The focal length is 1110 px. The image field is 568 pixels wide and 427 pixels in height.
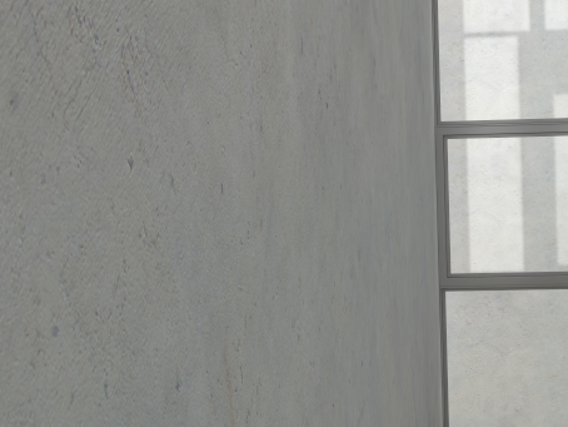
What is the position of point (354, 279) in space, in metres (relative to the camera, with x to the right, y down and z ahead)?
(0.14, 0.13, 2.14)

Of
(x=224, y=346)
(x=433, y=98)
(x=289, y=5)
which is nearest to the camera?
(x=224, y=346)

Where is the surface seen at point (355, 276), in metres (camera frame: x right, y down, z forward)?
(0.14, 0.12, 2.16)

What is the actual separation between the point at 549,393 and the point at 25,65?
5197 mm

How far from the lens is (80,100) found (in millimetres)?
733

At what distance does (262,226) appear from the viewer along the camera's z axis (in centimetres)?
129

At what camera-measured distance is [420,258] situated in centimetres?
417

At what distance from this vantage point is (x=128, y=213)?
0.82 meters

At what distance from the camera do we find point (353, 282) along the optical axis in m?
2.12

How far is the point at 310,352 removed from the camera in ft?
5.30

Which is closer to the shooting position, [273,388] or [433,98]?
[273,388]

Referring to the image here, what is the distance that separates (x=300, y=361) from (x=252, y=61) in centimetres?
47

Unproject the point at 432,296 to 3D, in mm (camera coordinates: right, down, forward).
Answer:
(656, 366, 4900)

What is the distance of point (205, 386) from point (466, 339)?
469cm

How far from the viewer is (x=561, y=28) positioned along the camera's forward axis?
5398 millimetres

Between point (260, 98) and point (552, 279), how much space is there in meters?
4.41

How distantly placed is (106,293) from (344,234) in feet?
4.10

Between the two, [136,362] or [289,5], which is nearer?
[136,362]

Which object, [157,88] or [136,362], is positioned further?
[157,88]

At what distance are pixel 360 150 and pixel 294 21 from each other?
2.57 ft

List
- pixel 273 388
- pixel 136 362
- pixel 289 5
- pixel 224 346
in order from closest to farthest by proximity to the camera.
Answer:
pixel 136 362, pixel 224 346, pixel 273 388, pixel 289 5

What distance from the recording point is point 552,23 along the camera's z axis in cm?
540

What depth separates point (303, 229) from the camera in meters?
1.57
